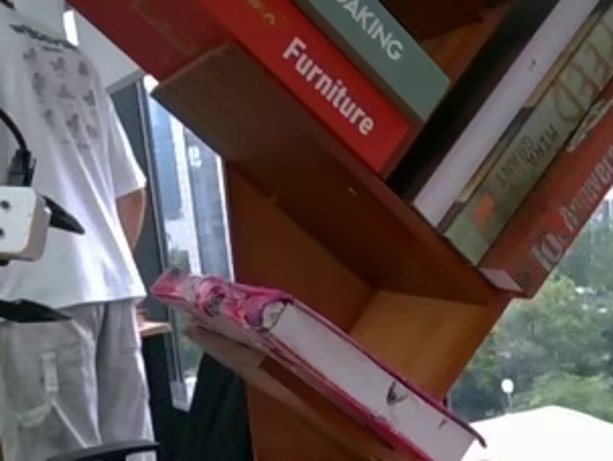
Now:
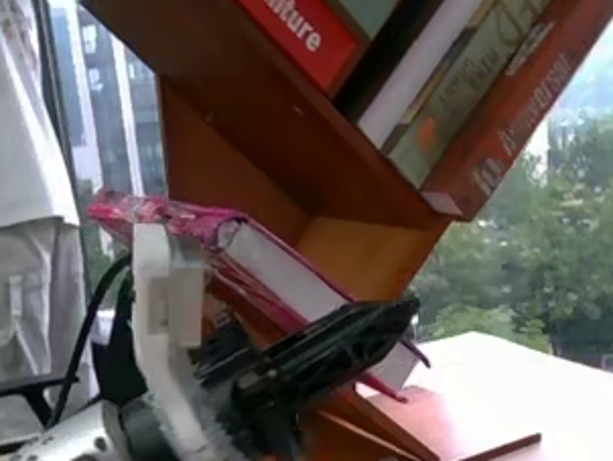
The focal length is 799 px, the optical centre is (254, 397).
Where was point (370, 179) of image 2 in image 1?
[427, 256]
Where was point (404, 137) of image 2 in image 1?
[461, 215]
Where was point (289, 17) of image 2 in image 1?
[341, 103]
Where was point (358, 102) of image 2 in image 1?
[413, 182]
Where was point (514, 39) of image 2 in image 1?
[574, 116]
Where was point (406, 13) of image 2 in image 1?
[461, 95]
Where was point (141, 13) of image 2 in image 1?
[203, 103]
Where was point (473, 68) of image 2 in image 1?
[532, 145]
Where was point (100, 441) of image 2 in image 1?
moved
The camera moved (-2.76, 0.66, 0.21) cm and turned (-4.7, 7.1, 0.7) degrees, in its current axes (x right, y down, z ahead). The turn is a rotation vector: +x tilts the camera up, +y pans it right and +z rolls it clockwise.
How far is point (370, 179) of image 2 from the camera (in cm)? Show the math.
Match in image 1: (427, 256)
Lens distortion: small
Without the rotation = (427, 256) rotated by (4.7, -7.1, -0.7) degrees = (326, 189)
Parallax in x = 326 - 370 = -44 px
Pixels from centre = 326 - 254 = 72 px
Depth = (focal length · move right - pixels from centre · move ahead) / parallax = (799 · (-2.76) - 72 · 0.21) / (-44) = (-2205.24 - 15.12) / (-44) = -2220.36 / (-44) = 50.5 cm
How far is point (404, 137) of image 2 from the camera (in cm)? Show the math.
Match in image 1: (461, 215)
Lens distortion: small
Without the rotation = (461, 215) rotated by (4.7, -7.1, -0.7) degrees = (359, 148)
Parallax in x = 359 - 404 = -45 px
Pixels from centre = 359 - 254 = 105 px
Depth = (focal length · move right - pixels from centre · move ahead) / parallax = (799 · (-2.76) - 105 · 0.21) / (-45) = (-2205.24 - 22.05) / (-45) = -2227.29 / (-45) = 49.5 cm
